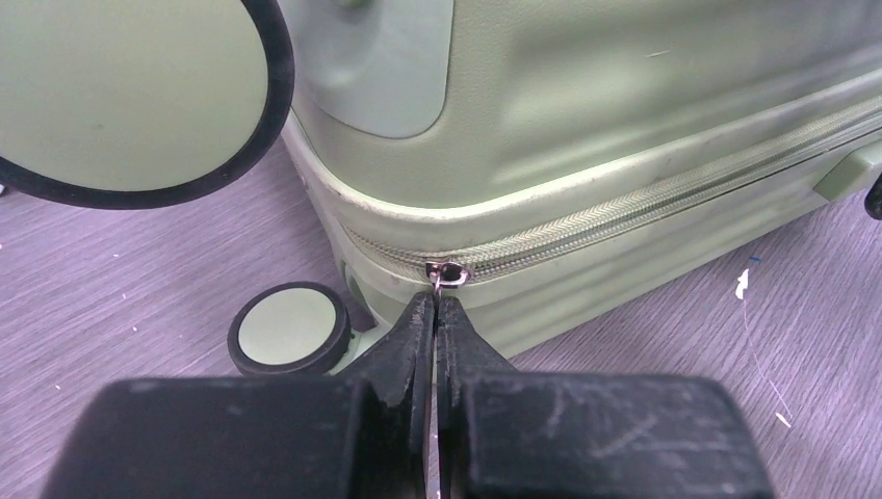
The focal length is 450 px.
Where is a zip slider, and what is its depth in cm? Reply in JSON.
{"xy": [448, 274], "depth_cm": 14.3}
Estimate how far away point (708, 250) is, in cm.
26.6
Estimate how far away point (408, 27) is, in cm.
9.6
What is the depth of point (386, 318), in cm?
18.4
